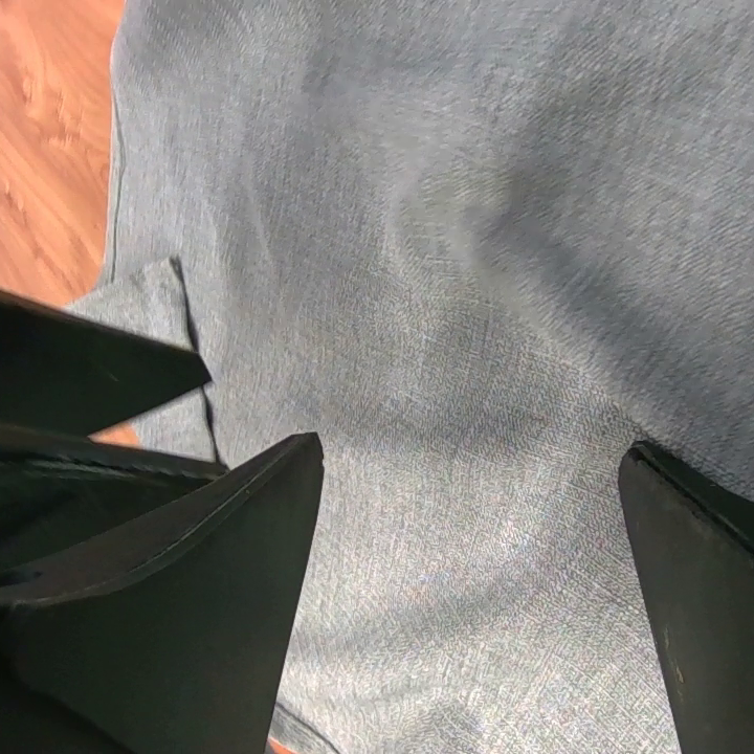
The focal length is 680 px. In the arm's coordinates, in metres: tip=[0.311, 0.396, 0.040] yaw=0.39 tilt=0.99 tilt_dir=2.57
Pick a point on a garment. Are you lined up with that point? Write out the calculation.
Garment: pixel (523, 231)
Where the gripper would land if lowered vertically: (546, 433)
Error right in the image ~ -0.006 m
Error up in the image ~ 0.049 m
Image right, in the arm's axes = (cos(yaw), sin(yaw)) = (cos(0.39), sin(0.39)) = (0.925, 0.380)
Image up, in the arm's axes = (-sin(yaw), cos(yaw)) = (-0.380, 0.925)
Move = error right * image right + error up * image up = -0.006 * (0.925, 0.380) + 0.049 * (-0.380, 0.925) = (-0.024, 0.043) m
Goal = tip + move = (0.311, 0.396) + (-0.024, 0.043) = (0.287, 0.439) m
Distance to move = sqrt((-0.024)**2 + 0.043**2) = 0.049 m
Lined up (within 0.02 m)? 0.049 >= 0.02, so no
